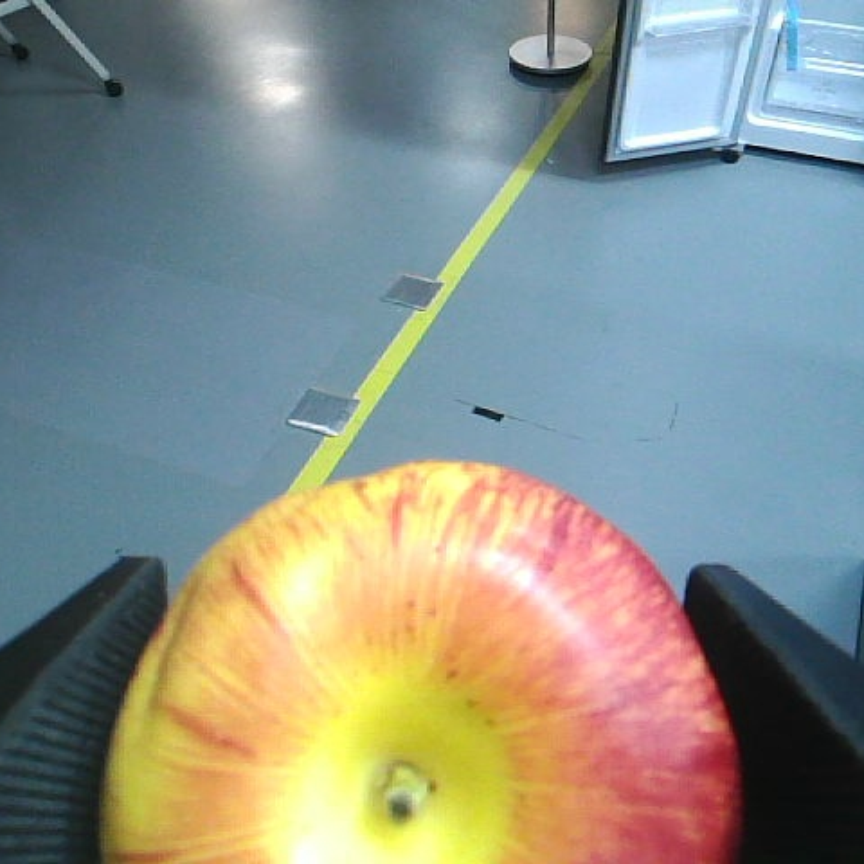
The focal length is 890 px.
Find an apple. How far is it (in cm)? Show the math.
Pixel: (425, 665)
Edge pixels: (141, 663), (704, 663)
Size in pixels = 704 - 141 = 563 px
Actual size ≈ 6.1 cm
Distance from the camera = focal length × actual size / size in pixels = 890 × 6.1 / 563 = 9.6 cm
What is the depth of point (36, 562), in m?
1.58
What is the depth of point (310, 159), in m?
2.58
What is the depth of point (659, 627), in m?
0.10
